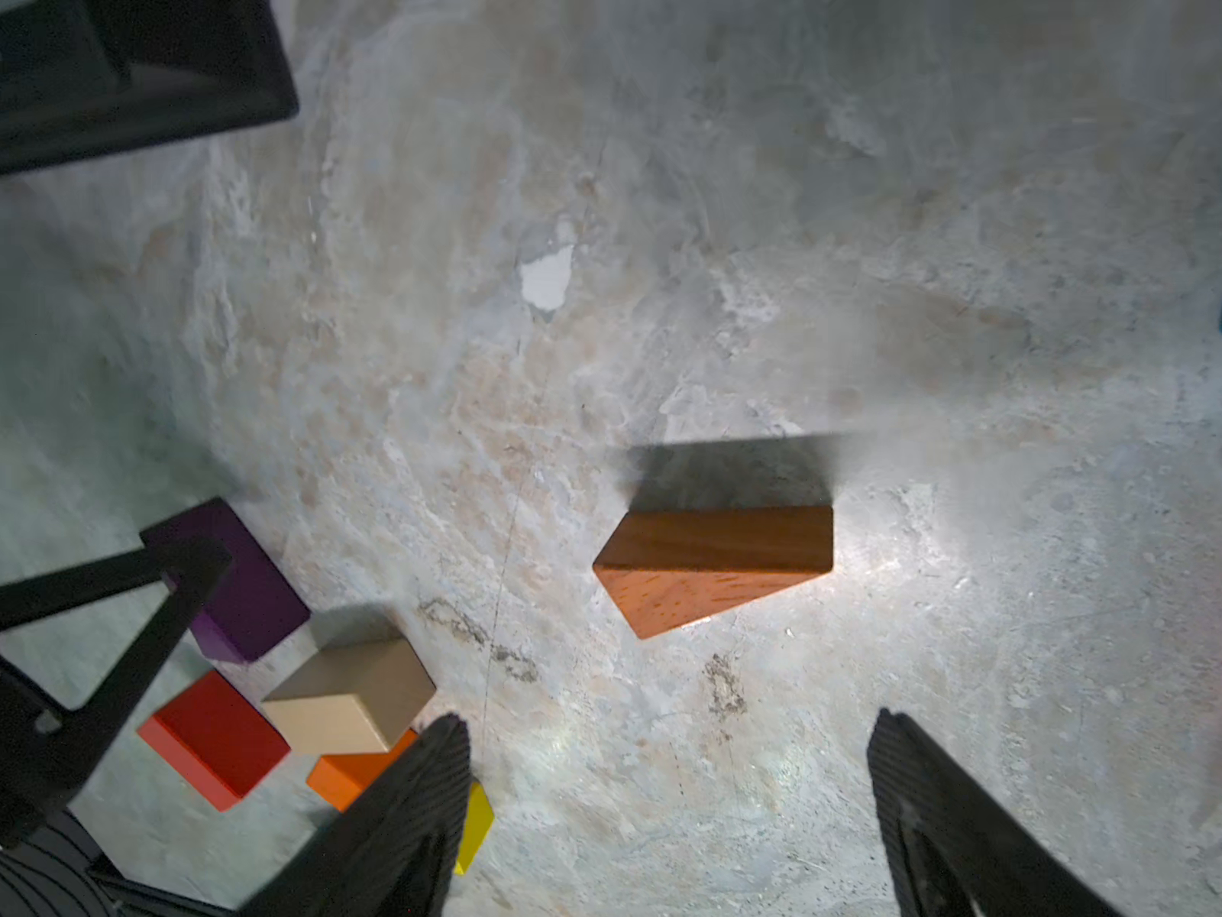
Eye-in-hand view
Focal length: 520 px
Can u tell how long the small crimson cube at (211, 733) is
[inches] 2.2 in
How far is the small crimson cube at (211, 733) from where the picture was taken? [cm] 25.4 cm
